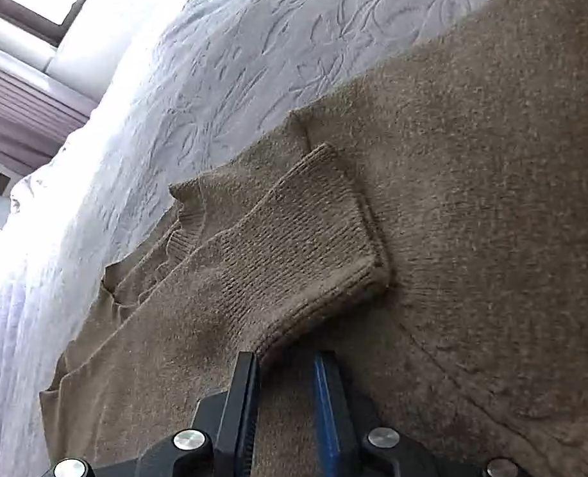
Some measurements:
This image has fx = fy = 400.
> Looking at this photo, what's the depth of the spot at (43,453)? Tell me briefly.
Maybe 37.9 centimeters.
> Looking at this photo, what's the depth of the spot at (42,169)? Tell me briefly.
Maybe 139.3 centimeters.
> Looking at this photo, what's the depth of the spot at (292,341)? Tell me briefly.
Maybe 14.6 centimeters.
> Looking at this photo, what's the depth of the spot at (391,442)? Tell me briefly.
Maybe 7.5 centimeters.
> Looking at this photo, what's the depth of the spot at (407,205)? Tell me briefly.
Maybe 13.1 centimeters.
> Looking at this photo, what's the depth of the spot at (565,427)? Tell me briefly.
Maybe 6.7 centimeters.
